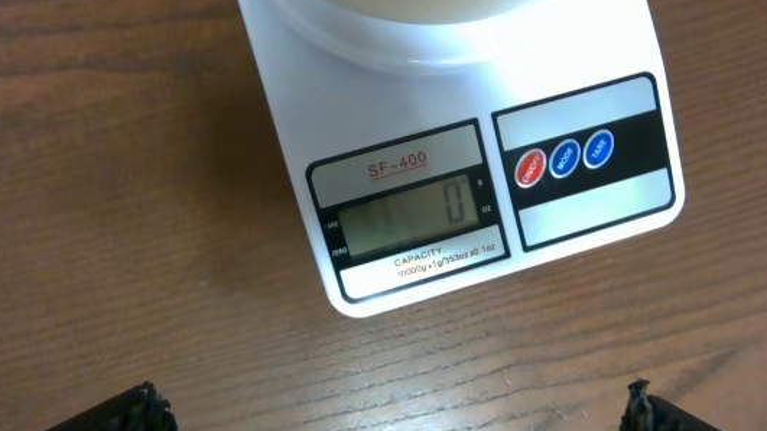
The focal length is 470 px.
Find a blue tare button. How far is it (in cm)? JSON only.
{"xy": [564, 159], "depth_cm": 18.4}
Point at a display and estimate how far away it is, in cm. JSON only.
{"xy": [426, 211], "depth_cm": 18.1}
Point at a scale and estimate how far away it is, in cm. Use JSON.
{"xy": [477, 133], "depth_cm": 17.9}
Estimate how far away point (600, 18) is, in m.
0.181
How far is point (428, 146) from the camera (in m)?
0.178
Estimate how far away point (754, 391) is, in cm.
21.1
